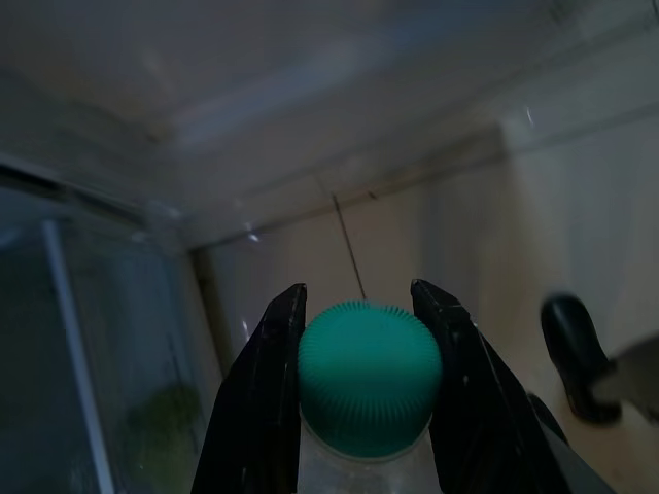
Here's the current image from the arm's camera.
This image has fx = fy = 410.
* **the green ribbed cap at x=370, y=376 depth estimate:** 2.8 inches
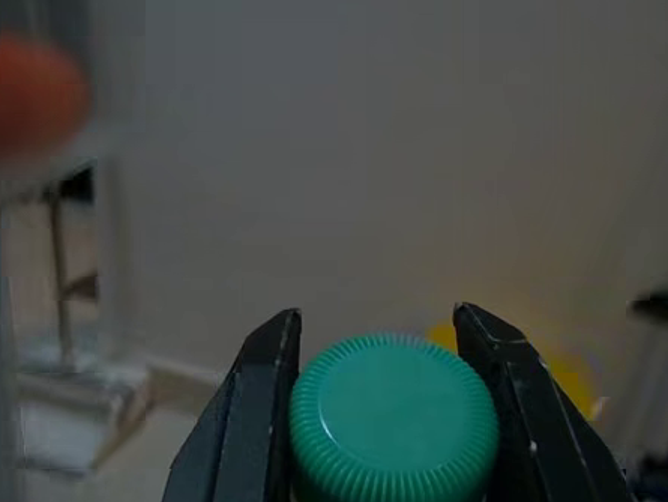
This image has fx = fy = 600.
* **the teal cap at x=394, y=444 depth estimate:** 2.8 inches
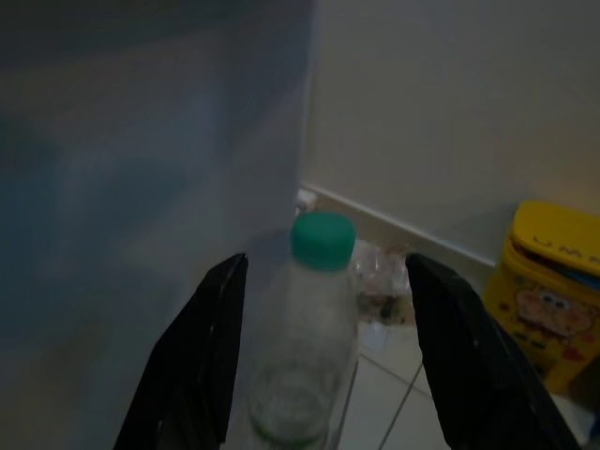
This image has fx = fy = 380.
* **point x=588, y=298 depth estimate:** 23.5 inches
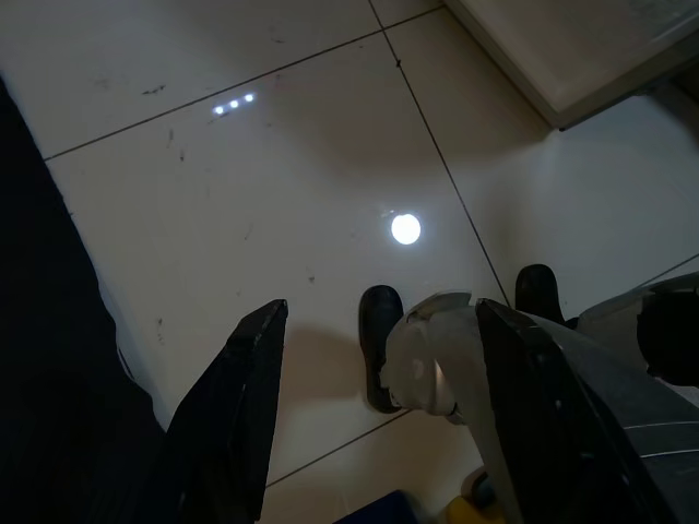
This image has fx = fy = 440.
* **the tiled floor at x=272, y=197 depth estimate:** 26.8 inches
